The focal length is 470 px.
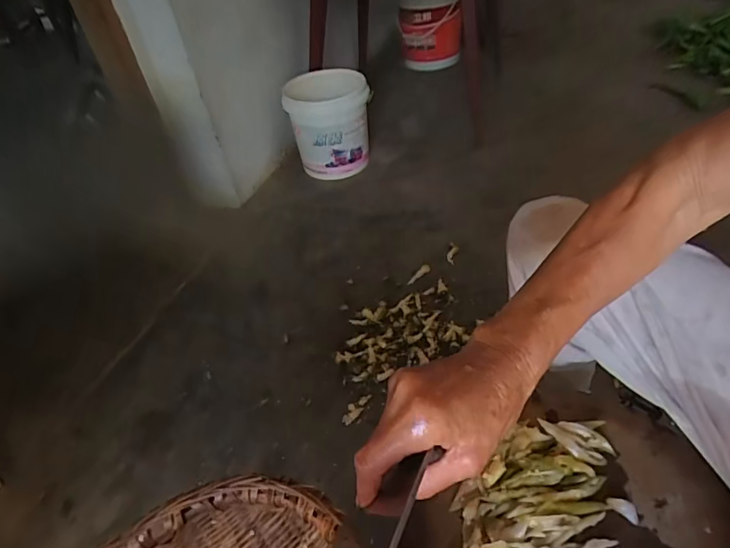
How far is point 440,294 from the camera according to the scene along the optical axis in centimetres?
109.6

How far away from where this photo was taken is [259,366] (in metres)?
0.995

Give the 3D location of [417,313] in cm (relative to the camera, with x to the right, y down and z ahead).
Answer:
(11.8, 8.9, 105.9)

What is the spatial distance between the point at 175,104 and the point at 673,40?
7.494 feet

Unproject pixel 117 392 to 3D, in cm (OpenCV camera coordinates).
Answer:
(-50.5, 24.1, 96.0)

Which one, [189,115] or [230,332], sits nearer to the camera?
[230,332]

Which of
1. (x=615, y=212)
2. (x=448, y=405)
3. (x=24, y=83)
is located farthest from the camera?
(x=24, y=83)

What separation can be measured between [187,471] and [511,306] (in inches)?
28.71

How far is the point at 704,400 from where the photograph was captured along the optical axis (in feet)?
1.362

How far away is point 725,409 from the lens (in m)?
0.408

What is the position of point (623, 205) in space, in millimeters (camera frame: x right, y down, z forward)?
(189, -50, 344)

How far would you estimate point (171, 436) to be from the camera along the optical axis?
34.24 inches

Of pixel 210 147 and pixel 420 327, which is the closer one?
pixel 420 327

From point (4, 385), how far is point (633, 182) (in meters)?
1.268

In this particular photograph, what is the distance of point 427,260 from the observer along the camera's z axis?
121.3 centimetres

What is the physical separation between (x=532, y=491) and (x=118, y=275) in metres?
1.433

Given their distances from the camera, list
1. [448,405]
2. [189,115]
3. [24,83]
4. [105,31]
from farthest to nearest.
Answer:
[24,83] > [189,115] > [105,31] > [448,405]

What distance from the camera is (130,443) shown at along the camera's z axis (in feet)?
2.779

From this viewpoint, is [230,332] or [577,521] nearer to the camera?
[577,521]

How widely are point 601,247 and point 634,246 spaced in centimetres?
2.7

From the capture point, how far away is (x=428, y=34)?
93.31 inches

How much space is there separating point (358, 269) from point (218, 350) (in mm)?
386

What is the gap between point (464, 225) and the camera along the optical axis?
4.183 feet
